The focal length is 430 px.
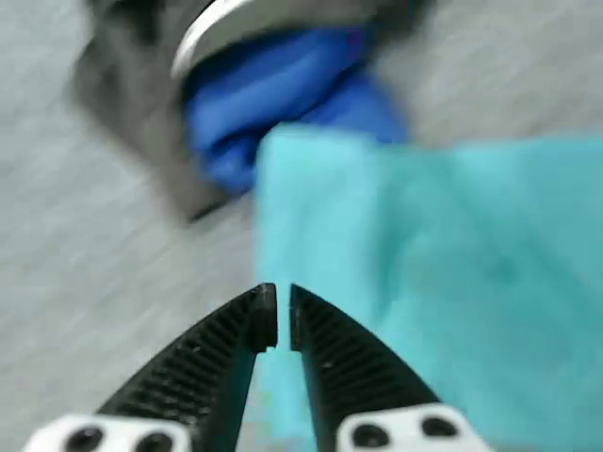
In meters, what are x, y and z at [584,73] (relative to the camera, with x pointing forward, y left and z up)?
(0.224, -0.153, 0.078)

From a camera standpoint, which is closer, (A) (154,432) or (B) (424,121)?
(A) (154,432)

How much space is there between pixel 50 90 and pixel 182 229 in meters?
0.122

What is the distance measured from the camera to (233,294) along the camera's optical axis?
0.222 m

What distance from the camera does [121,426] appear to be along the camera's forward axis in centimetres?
7.4

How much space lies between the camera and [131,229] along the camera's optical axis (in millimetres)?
236

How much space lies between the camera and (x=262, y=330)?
0.394 ft

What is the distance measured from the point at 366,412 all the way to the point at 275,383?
13.5cm

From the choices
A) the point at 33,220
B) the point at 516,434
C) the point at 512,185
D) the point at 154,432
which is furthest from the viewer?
the point at 33,220

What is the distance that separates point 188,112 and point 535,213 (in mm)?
173

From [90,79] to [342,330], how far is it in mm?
215

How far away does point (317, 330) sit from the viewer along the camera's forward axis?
0.110 meters

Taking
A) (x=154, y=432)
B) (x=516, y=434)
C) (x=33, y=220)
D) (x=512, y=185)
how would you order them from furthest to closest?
(x=33, y=220) → (x=512, y=185) → (x=516, y=434) → (x=154, y=432)

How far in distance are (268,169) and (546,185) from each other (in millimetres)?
136

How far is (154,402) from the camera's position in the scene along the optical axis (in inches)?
3.26

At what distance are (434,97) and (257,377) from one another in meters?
0.172

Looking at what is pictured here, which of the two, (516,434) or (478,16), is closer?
(516,434)

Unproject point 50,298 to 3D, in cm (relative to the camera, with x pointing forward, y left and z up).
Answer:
(23.3, 13.0, -4.1)

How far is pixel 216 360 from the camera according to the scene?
96 millimetres

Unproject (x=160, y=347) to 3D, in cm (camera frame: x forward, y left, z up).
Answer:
(22.1, 6.7, -6.4)

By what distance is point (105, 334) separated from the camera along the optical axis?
0.225 meters

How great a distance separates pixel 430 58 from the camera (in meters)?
0.235

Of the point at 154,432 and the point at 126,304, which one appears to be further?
the point at 126,304
